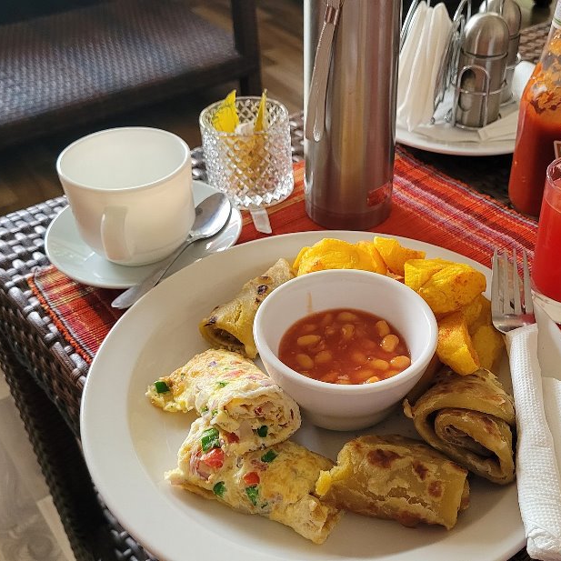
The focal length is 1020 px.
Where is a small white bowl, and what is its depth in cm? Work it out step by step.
Position in the image: (351, 296)
Endpoints: (253, 330), (434, 352)
Size in pixels = sqrt((434 - 253)**2 + (352 - 330)**2) = 182 px
Real size ~ 10.6 cm
Distance = focal length * real size / size in pixels = 1020 * 10.6 / 182 = 59.4 cm
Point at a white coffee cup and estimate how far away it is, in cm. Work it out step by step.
Position in the image: (129, 193)
Endpoints: (92, 134), (168, 255)
Size in pixels = sqrt((168 - 92)**2 + (255 - 134)**2) = 143 px
Real size ~ 9.7 cm
Distance = focal length * real size / size in pixels = 1020 * 9.7 / 143 = 69.2 cm
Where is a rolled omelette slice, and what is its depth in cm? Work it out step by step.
Position in the image: (257, 479)
Endpoints: (179, 450), (340, 511)
Size in pixels = sqrt((340 - 179)**2 + (511 - 450)**2) = 172 px
Real size ~ 9.2 cm
Distance = focal length * real size / size in pixels = 1020 * 9.2 / 172 = 54.6 cm
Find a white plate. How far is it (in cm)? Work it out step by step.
Position in the image: (122, 275)
Endpoints: (49, 259), (242, 230)
Size in pixels = sqrt((242 - 49)**2 + (259 - 230)**2) = 195 px
Real size ~ 13.4 cm
Distance = focal length * real size / size in pixels = 1020 * 13.4 / 195 = 70.1 cm
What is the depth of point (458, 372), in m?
0.579
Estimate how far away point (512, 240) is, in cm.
75.3
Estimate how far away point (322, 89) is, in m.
0.669
